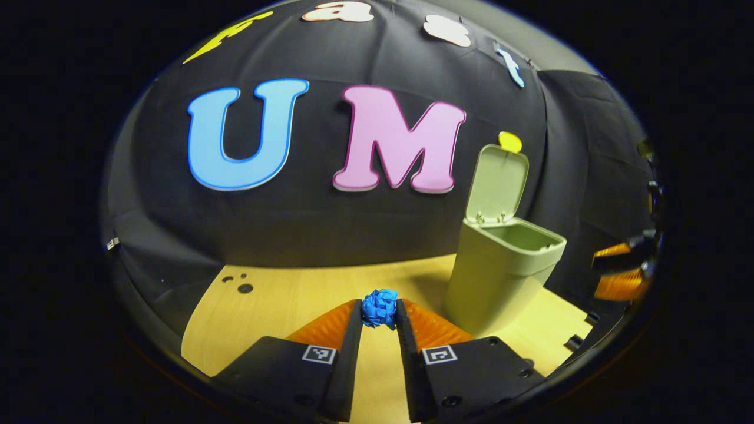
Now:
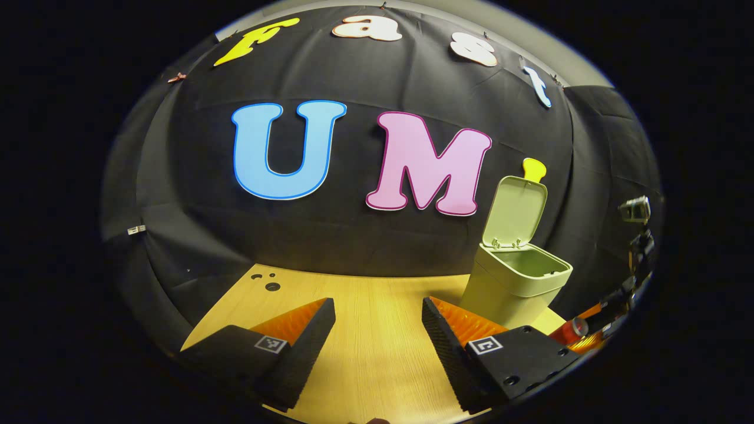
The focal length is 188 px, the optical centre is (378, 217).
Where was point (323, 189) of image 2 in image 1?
[286, 174]
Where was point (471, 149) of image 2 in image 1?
[445, 122]
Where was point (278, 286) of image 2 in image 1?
[251, 287]
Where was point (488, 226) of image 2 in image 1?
[470, 200]
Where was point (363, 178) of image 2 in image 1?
[329, 158]
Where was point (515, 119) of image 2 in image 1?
[489, 94]
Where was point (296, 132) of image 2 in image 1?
[254, 114]
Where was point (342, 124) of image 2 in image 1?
[304, 102]
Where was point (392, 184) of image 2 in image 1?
[360, 160]
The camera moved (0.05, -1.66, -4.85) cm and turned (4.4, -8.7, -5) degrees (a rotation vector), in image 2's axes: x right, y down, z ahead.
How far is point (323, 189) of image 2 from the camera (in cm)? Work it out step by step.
Match in image 1: (286, 174)
Lens distortion: too large to triangulate
Estimated depth: about 47.5 cm
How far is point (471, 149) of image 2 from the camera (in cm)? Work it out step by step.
Match in image 1: (445, 122)
Lens distortion: too large to triangulate
Estimated depth: about 47.4 cm
